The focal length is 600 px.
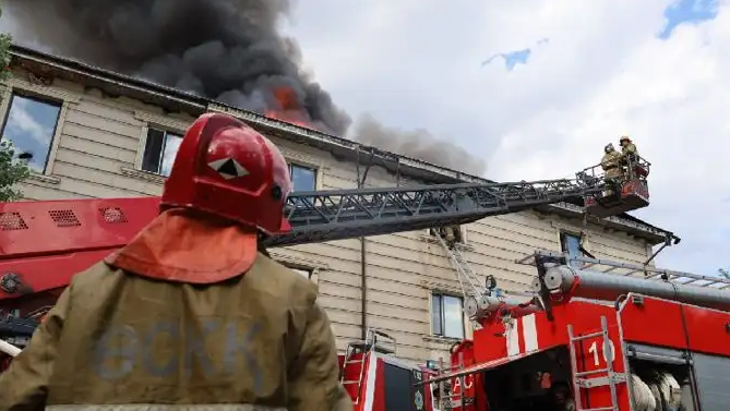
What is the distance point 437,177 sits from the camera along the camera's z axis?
16256 millimetres

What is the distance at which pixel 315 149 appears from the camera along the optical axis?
14.7 metres

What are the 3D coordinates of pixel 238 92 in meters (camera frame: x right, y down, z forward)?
(-4.27, -3.84, 20.24)

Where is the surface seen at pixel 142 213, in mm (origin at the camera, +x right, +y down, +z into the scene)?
(-2031, 68, 5513)

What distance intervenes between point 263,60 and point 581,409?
19.0 meters

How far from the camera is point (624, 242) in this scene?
63.0 feet

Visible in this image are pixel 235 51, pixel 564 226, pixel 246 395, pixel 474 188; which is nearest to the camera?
pixel 246 395

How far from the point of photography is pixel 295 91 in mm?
20388

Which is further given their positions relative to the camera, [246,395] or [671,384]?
[671,384]

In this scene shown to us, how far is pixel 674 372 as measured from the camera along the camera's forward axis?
6155mm

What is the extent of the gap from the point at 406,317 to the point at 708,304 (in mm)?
7748

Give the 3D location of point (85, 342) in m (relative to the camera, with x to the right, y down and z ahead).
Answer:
(-0.76, 0.38, 1.66)

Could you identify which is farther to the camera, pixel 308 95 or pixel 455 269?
pixel 308 95

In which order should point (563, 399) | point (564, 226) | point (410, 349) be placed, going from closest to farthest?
point (563, 399) → point (410, 349) → point (564, 226)

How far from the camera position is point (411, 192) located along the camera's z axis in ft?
32.6

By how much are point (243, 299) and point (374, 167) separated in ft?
45.1

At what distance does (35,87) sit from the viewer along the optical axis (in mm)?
11984

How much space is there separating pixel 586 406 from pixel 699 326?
1.78 metres

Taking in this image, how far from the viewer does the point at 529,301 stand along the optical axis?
24.8 ft

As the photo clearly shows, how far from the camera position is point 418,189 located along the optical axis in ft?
32.9

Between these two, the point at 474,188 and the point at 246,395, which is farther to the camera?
the point at 474,188

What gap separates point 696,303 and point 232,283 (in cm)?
726

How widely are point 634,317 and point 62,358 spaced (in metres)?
5.57
